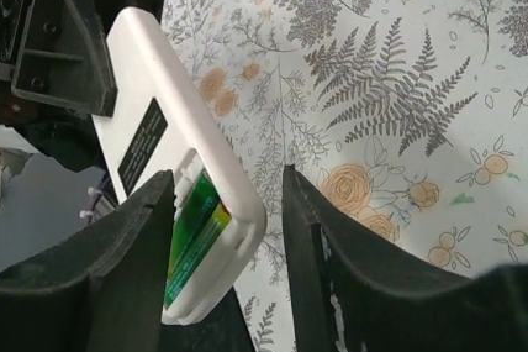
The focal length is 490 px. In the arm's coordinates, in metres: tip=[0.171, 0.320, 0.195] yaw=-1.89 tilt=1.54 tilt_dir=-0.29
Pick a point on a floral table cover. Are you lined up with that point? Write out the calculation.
Floral table cover: pixel (397, 24)
Where the gripper would land, going straight down: (227, 181)
Gap right in the picture ~ 0.014 m
Gap up in the picture ~ 0.206 m
Picture right, in the arm's axes = (cos(yaw), sin(yaw)) = (cos(-1.89), sin(-1.89)) = (-0.314, -0.949)
Picture up, in the arm's axes = (-sin(yaw), cos(yaw)) = (0.949, -0.314)
Move = gap right * picture right + gap up * picture up = 0.014 * (-0.314, -0.949) + 0.206 * (0.949, -0.314) = (0.191, -0.078) m
Goal = tip + move = (0.171, 0.320) + (0.191, -0.078) = (0.362, 0.242) m
Distance to move = sqrt(0.191**2 + (-0.078)**2) = 0.206 m
Lined up (within 0.02 m)? 0.206 >= 0.02, so no
